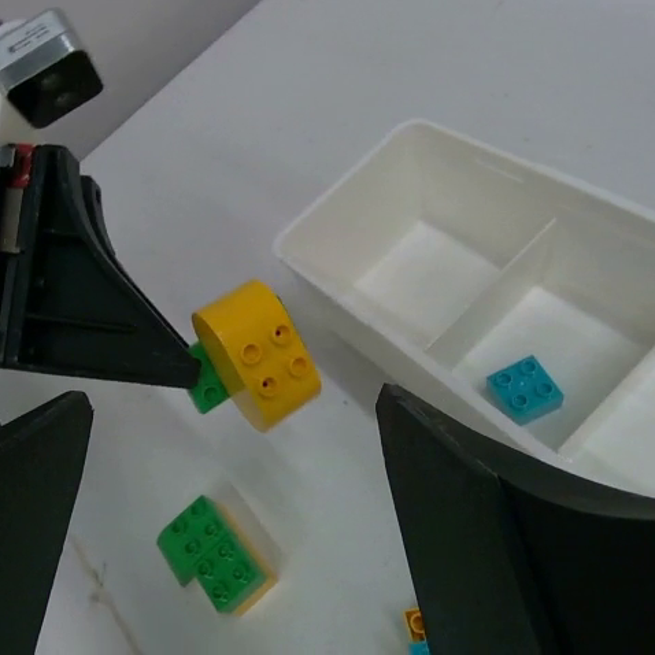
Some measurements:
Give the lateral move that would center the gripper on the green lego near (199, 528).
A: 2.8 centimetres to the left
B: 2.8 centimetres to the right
A
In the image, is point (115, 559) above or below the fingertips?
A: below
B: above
A
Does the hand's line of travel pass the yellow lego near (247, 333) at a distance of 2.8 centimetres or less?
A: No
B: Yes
A
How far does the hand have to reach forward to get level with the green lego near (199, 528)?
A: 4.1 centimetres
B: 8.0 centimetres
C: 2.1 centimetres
A
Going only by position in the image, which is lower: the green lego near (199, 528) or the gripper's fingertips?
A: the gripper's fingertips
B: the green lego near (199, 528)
B
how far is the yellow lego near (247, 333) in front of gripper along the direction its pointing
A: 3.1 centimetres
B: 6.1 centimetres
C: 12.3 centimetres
B
